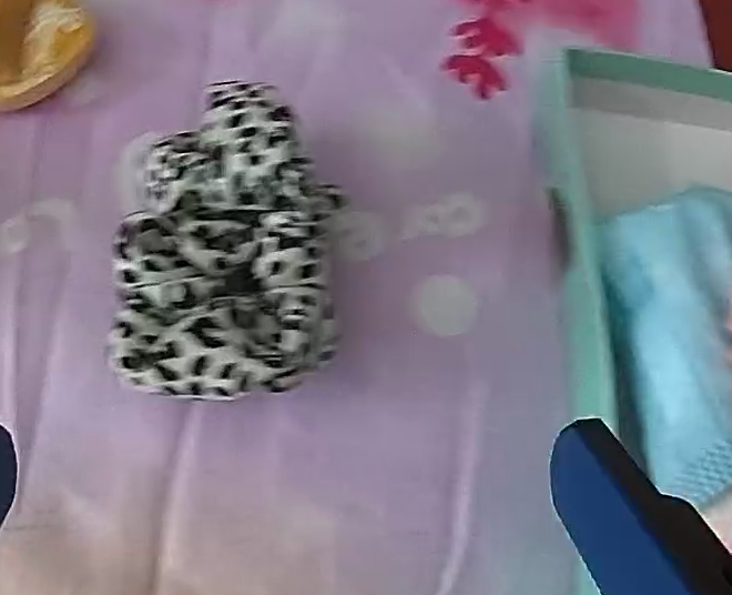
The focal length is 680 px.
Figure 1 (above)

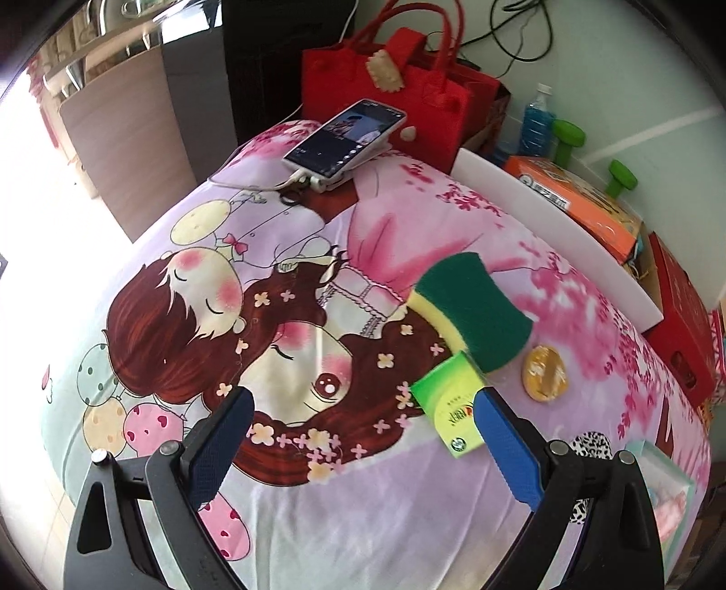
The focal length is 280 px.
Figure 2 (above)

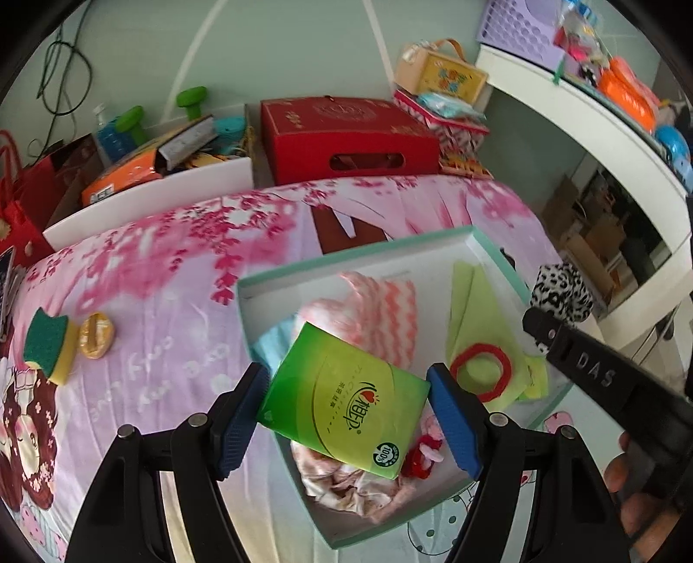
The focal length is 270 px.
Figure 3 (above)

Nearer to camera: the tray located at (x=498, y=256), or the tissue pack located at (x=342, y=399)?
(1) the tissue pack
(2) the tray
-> (1) the tissue pack
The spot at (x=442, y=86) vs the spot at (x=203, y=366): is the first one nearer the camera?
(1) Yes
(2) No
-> (2) No
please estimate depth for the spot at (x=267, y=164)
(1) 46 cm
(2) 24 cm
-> (1) 46 cm
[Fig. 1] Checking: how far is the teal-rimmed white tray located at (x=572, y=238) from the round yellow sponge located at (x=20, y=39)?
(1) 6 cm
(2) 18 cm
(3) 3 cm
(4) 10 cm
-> (2) 18 cm
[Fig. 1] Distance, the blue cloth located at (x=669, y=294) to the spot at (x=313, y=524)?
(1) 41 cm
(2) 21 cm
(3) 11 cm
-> (3) 11 cm
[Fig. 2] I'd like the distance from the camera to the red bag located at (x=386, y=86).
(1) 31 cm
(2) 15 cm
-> (1) 31 cm
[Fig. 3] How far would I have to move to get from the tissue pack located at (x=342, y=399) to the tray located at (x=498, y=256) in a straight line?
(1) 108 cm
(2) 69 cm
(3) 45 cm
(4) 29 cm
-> (4) 29 cm
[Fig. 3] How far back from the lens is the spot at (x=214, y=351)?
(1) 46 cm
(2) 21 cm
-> (2) 21 cm
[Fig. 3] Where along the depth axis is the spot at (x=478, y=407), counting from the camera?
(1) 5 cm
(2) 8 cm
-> (2) 8 cm
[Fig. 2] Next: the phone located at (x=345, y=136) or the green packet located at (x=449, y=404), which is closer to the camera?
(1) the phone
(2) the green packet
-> (2) the green packet
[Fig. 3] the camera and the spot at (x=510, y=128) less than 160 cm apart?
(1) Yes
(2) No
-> (1) Yes
